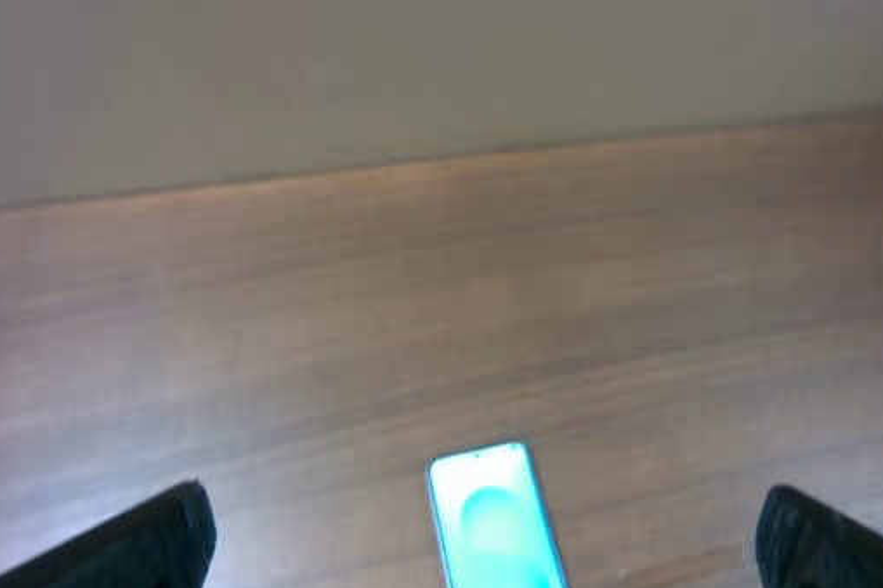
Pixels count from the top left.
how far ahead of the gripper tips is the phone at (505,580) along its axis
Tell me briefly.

It's 0.170 metres.

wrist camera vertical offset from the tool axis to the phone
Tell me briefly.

Offset is 0.231 metres down.

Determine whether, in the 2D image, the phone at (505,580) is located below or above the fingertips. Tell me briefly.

The phone at (505,580) appears below the fingertips in the 2D image.

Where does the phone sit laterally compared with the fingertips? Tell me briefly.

Close to 0.008 metres to the right.

